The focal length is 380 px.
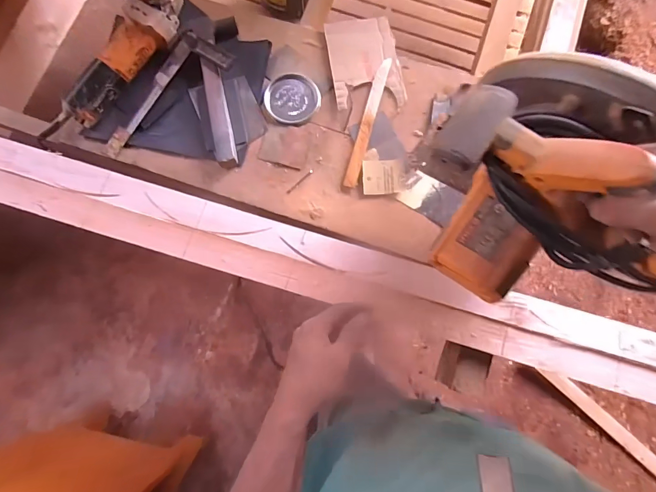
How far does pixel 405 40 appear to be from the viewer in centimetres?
102.6

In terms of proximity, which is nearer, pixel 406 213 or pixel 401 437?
pixel 401 437

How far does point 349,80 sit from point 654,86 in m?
0.45

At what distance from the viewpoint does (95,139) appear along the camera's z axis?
632 millimetres

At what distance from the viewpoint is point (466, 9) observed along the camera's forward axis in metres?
1.03

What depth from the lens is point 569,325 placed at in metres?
0.52

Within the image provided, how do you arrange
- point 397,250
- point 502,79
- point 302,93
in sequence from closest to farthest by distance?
point 502,79 → point 397,250 → point 302,93

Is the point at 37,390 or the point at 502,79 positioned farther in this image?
the point at 37,390

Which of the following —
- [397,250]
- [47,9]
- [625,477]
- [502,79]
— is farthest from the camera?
[47,9]

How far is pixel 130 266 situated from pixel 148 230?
94.4cm

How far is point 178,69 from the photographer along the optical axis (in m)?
0.65

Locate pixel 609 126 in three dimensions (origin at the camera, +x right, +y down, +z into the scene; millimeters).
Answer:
(246, -105, 321)

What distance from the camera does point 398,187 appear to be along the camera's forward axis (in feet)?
2.02

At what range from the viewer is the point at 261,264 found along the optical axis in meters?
0.54

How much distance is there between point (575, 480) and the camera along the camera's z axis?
33.6 cm

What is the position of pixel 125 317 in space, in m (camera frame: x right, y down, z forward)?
(-0.742, 0.257, 1.414)

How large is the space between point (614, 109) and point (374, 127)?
37.3cm

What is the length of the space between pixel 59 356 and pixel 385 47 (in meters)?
1.49

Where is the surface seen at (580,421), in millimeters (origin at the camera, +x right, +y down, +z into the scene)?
(830, 573, 1253)

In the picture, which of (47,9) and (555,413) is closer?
(555,413)

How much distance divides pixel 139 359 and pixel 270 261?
112.7 cm

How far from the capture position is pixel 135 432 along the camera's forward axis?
4.513 ft

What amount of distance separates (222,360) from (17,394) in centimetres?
84.3
